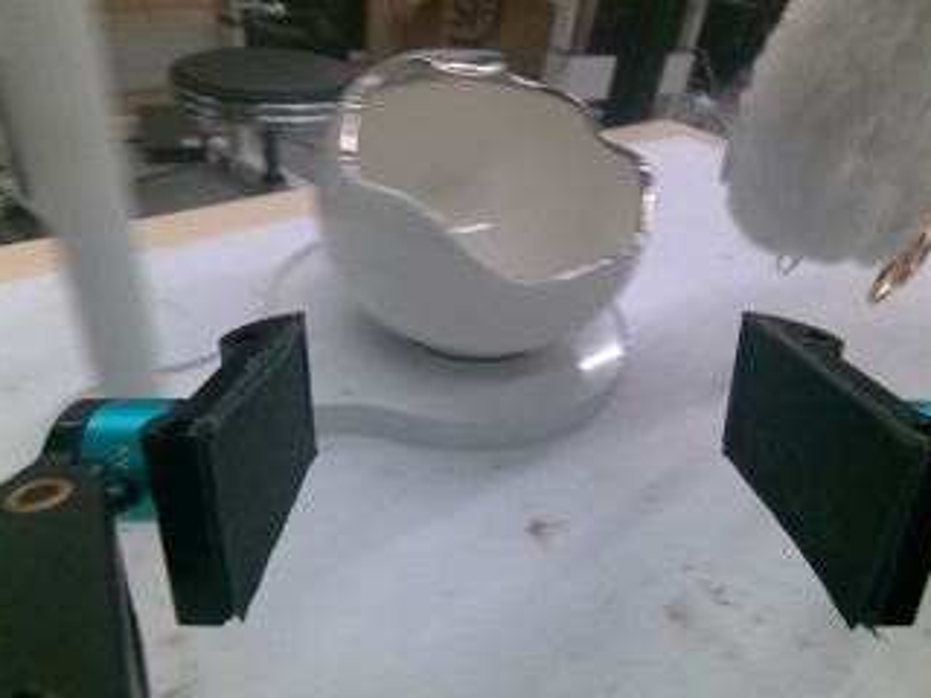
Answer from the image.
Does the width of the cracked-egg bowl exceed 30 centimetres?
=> no
